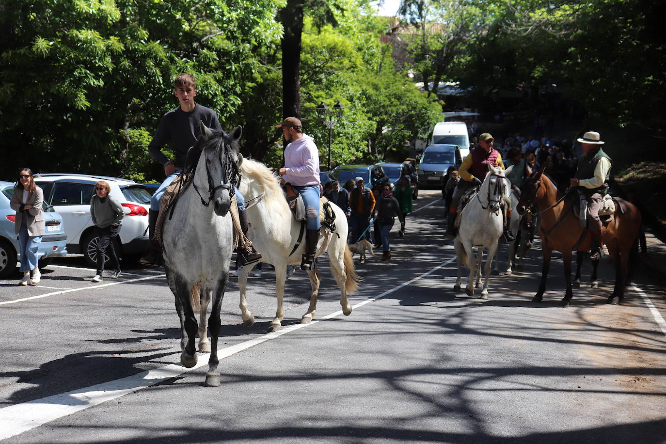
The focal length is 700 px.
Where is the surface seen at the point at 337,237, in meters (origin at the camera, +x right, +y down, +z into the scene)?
(0.07, 0.23, 10.45)

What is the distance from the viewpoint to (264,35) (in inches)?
862

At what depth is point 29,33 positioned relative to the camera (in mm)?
18562

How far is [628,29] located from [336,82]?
12.4m

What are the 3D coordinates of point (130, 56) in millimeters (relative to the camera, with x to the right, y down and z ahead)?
(-5691, -4655, 19625)

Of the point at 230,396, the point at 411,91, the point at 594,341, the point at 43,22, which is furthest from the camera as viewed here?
the point at 411,91

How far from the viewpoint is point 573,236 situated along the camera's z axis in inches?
501

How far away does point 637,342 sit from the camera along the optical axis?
9328mm

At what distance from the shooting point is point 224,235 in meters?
6.66

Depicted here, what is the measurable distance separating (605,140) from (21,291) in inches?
1673

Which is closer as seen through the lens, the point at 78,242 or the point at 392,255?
the point at 78,242

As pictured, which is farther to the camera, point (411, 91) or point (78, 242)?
point (411, 91)

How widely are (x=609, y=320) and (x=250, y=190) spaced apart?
242 inches

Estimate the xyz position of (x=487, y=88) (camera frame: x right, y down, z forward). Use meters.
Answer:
(15.91, -13.67, 71.69)

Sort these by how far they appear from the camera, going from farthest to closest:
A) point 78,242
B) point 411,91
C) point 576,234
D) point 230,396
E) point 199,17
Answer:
point 411,91
point 199,17
point 78,242
point 576,234
point 230,396

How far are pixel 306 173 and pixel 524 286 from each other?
7015mm

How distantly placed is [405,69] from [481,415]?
59371 millimetres

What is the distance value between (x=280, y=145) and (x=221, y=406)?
28.0m

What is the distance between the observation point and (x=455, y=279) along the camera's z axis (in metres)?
15.4

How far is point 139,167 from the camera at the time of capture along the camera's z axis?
926 inches

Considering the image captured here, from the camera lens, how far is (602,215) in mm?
12969

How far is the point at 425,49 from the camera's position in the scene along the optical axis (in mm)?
66188

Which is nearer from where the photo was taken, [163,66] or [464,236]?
[464,236]
